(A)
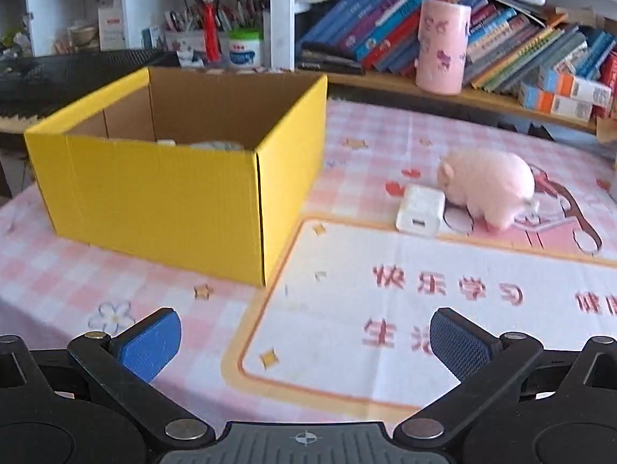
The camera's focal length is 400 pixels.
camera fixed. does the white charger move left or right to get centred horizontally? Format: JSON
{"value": "left"}
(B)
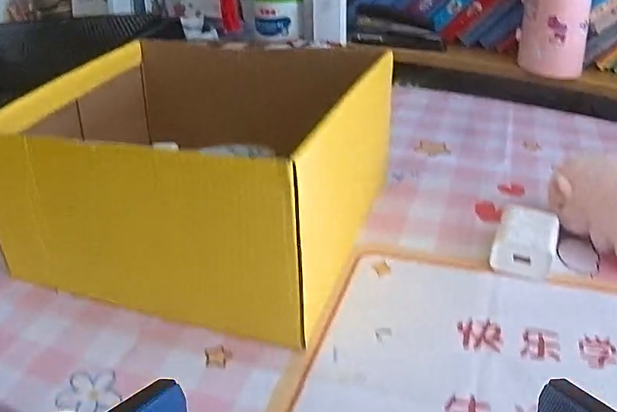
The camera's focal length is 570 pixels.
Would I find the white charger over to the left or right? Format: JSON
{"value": "right"}
